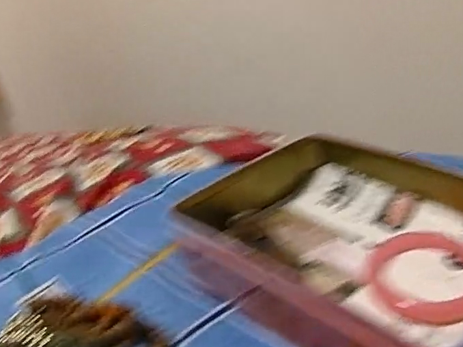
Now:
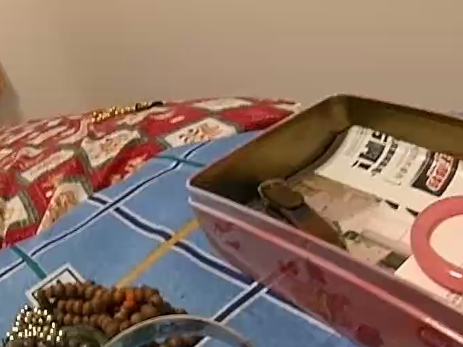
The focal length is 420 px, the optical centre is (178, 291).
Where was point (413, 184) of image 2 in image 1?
[374, 220]
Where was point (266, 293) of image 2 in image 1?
[232, 313]
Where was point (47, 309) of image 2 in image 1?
[35, 316]
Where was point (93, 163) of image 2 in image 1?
[82, 186]
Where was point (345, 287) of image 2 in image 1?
[303, 310]
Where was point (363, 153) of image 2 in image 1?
[330, 191]
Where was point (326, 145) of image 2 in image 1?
[298, 181]
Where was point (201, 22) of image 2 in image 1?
[195, 49]
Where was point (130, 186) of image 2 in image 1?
[116, 210]
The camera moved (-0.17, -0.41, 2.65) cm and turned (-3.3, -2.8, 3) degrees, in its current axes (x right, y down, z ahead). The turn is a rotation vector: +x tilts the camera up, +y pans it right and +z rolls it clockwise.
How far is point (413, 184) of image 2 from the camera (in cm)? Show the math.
Same point in image 1: (374, 220)
Lens distortion: too large to triangulate
Estimated depth ≈ 23.0 cm
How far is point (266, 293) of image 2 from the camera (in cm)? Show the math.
Same point in image 1: (232, 313)
Lens distortion: small
With the camera's turn undone = (232, 313) rotated by (3.3, 2.8, -3) degrees = (253, 285)
Shift in x = 253 − 266 = -13 px
Pixels from centre = 253 − 178 = 75 px
Depth = (focal length × move right − pixels from centre × move ahead) ÷ shift = (420 × (-0.17) − 75 × 2.65) ÷ (-13) = (-71.4 − 198.75) ÷ (-13) = -270.15 ÷ (-13) = 20.8 cm
